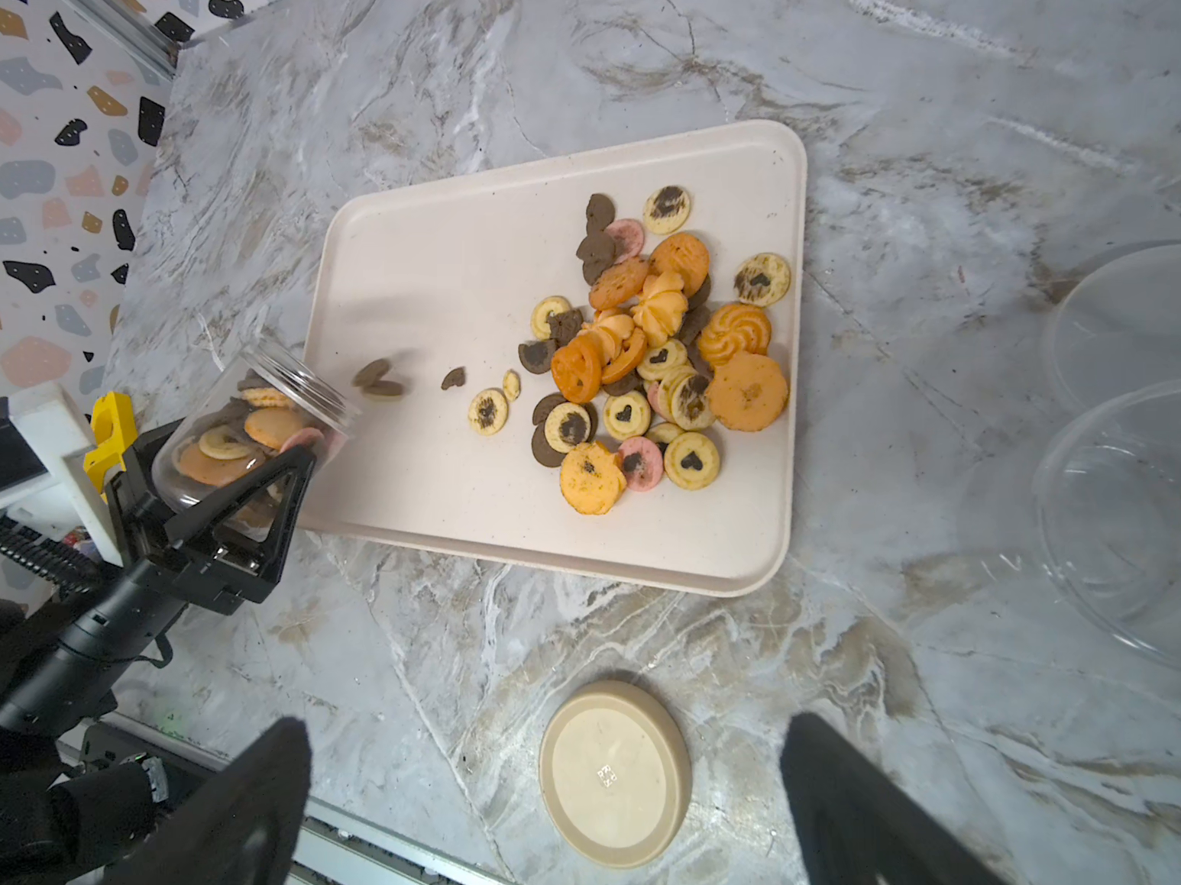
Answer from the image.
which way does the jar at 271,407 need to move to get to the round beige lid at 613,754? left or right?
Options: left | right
right
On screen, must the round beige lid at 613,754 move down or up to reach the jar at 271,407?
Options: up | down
up
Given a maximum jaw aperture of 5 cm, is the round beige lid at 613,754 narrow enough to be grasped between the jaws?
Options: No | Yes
No
